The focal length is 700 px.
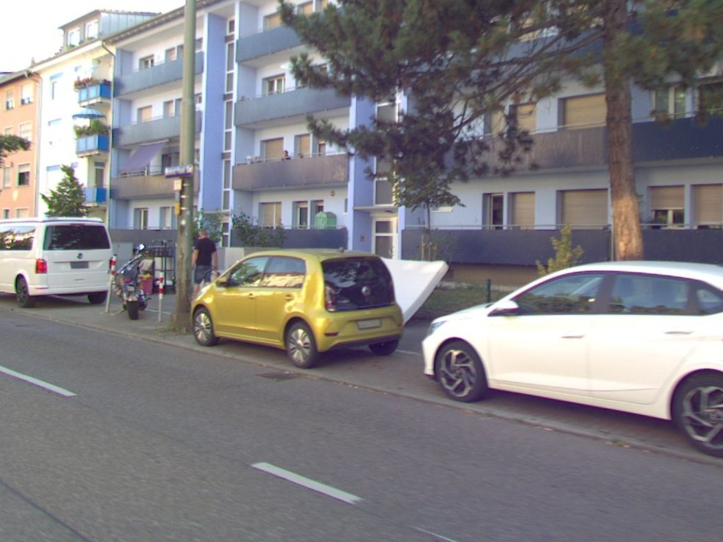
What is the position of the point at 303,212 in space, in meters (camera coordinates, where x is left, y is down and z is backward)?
(2.44, -2.46, -29.67)

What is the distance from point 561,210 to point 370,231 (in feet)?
25.5

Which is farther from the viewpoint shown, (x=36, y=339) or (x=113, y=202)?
(x=113, y=202)

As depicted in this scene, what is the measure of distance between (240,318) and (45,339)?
13.0ft

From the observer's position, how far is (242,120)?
30239mm

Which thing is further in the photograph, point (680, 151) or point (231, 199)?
point (231, 199)

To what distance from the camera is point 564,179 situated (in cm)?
2056

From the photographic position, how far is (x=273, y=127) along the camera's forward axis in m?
29.8

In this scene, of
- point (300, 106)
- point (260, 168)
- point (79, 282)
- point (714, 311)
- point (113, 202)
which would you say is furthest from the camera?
point (113, 202)

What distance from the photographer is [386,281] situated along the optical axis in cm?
954

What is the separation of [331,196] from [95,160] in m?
19.0

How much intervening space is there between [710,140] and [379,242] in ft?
42.3

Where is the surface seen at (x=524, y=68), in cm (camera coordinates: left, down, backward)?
(-273, -328, -1136)

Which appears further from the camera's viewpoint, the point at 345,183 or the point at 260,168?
the point at 260,168

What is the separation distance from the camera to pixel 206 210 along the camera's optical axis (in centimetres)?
3293

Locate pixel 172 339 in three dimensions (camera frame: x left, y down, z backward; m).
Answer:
(3.18, 1.09, -12.08)

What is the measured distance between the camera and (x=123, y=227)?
1577 inches

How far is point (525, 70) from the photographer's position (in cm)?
1354

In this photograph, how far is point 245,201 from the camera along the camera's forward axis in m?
31.4

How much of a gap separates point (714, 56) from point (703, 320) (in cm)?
457

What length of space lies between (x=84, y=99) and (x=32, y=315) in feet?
91.7

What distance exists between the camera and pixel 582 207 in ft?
67.2

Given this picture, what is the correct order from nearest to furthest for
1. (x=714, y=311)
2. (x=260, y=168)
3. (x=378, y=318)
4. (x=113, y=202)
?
(x=714, y=311) → (x=378, y=318) → (x=260, y=168) → (x=113, y=202)
